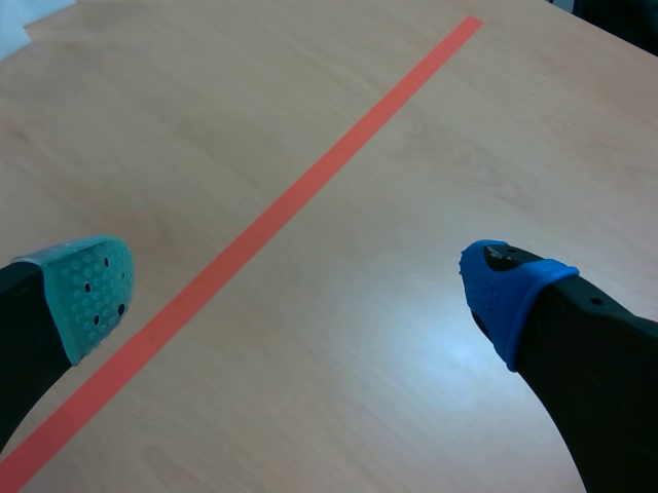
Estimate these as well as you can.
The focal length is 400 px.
Q: Is it the case that the spot at pixel (480,471) is closer to the camera than the spot at pixel (200,243)? Write 1 for yes and 0 for no.
A: 1
Q: camera to the spot at pixel (196,106) distance pls
(Unit: m) Roughly is fine.
A: 0.37 meters
Q: What's the distance between the spot at pixel (394,164) and the spot at pixel (77,164), in m? Roughly is fine.
A: 0.27 meters
Q: hey which is further back, the spot at pixel (242,457) or the spot at pixel (558,117)
A: The spot at pixel (558,117)
Q: Find the distance between the spot at pixel (394,164) and the camera. (Unit: m) Roughly is fine.
A: 0.36 meters
Q: How far are the spot at pixel (200,243) and the spot at pixel (196,106) from each other, in m? Roughly is fine.
A: 0.14 meters
Q: If you stretched a string from the spot at pixel (242,457) straight to the spot at pixel (480,471), how long would it be, in m? Roughly is fine.
A: 0.15 meters
